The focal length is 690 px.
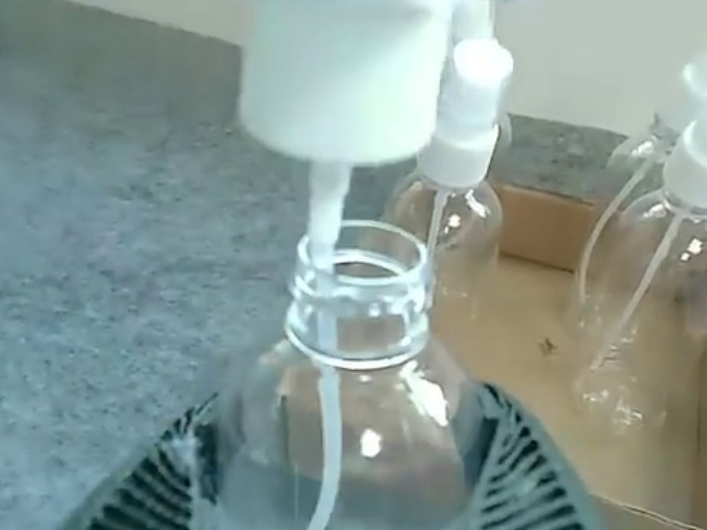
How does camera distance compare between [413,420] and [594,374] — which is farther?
[594,374]

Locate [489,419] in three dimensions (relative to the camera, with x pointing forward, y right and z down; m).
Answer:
(0.111, 0.022, 0.025)

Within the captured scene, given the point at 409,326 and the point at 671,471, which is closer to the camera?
the point at 409,326

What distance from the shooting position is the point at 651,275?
9.20 inches

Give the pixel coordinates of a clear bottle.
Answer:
[344,442]

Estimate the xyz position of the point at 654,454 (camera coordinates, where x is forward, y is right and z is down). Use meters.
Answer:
(0.261, 0.115, 0.072)

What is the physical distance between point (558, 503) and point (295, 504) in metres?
0.039

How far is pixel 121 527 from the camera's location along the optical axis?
0.290 feet

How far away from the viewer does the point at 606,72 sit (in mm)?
431

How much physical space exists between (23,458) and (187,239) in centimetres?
13.7

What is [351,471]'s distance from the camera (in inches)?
4.08

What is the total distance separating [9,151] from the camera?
1.369ft

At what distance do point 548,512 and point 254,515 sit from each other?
0.044 metres

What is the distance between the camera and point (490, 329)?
31.1 cm

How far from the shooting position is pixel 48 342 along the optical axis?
0.299 metres

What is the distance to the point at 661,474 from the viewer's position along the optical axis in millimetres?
254

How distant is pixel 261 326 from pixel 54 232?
0.130m

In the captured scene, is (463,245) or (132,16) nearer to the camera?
(463,245)
